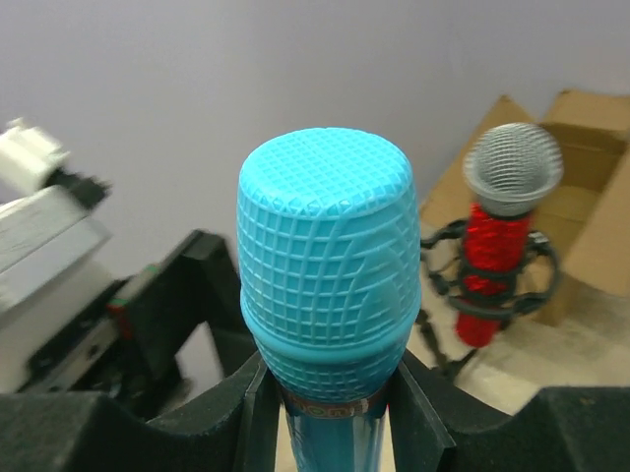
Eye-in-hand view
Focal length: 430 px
| sensor-to-pixel (300, 36) distance | 22.8 inches |
| est. distance pixel (303, 355) to pixel (264, 415) | 0.7 inches |
| depth to pixel (303, 355) | 3.5 inches |
| pixel (18, 290) observed depth | 4.9 inches |
| spatial distance pixel (579, 26) to pixel (386, 120) | 11.8 inches |
| pixel (386, 120) compared to pixel (22, 37), nearer | pixel (22, 37) |
